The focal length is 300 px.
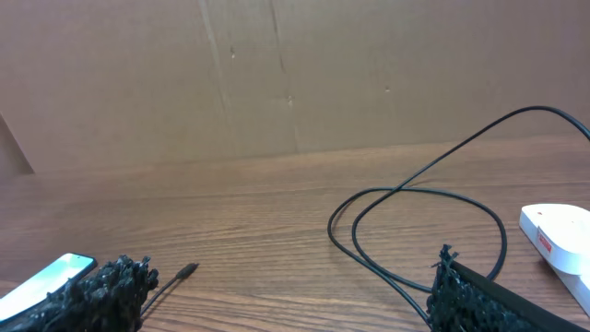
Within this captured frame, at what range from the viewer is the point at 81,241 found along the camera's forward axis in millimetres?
493

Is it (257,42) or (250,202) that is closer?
(250,202)

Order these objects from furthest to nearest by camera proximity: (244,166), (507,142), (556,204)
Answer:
(244,166) > (507,142) > (556,204)

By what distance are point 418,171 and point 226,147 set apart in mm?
418

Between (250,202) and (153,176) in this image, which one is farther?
(153,176)

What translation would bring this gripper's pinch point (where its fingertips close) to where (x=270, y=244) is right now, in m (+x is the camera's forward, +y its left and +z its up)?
(0.305, 0.029, -0.072)

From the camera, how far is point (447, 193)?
0.425 m

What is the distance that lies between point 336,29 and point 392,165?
0.266 m

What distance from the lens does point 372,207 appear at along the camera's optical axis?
1.419ft

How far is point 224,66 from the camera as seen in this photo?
62.0cm

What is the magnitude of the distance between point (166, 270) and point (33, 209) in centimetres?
48.0

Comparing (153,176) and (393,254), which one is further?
(153,176)

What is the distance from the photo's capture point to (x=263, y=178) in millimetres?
583

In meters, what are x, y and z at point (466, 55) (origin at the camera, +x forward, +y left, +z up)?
(0.516, -0.302, 0.189)

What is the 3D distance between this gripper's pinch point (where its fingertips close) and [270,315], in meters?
0.238

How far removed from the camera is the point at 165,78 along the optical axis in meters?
0.660

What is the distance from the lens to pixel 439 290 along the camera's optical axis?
93 mm

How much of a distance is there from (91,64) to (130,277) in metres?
0.778

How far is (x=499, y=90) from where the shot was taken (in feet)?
1.728

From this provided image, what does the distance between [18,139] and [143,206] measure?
577 millimetres

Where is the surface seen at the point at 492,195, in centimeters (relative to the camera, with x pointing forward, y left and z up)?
(40.5, -27.3, -4.3)

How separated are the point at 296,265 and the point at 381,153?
31.7 centimetres

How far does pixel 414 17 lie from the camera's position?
50.9cm

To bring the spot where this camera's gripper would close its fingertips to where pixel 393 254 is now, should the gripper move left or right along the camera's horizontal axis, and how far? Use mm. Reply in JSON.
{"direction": "right", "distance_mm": 117}

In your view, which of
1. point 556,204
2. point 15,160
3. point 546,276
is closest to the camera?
point 546,276

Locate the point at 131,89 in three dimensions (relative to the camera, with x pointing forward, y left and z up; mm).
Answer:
(691, 374, 173)

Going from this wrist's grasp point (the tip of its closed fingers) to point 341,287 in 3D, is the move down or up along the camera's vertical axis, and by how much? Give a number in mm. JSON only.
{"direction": "down", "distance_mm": 95}
